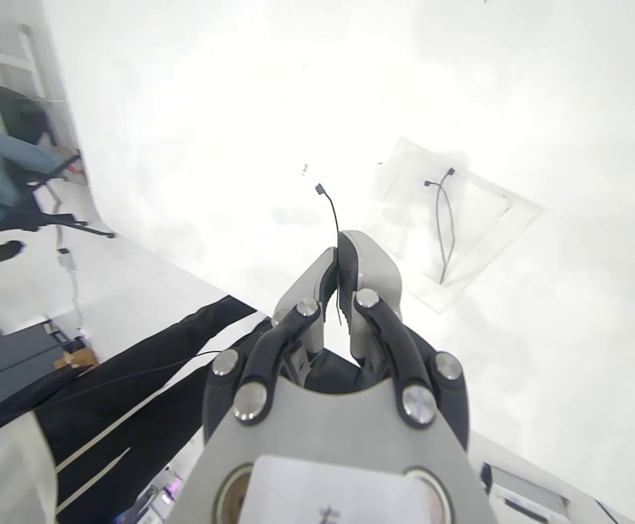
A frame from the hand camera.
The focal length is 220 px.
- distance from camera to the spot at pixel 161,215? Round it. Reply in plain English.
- I'd say 35 cm.
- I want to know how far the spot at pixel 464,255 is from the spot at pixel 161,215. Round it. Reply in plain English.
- My estimate is 43 cm.
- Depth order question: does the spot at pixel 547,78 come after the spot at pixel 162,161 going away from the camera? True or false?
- False.
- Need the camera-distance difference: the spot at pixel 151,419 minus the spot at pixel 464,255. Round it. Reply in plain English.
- 38 cm more distance.
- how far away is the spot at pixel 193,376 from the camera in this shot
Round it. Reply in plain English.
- The camera is 75 cm from the spot at pixel 193,376.
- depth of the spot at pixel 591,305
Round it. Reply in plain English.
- 15 cm from the camera.
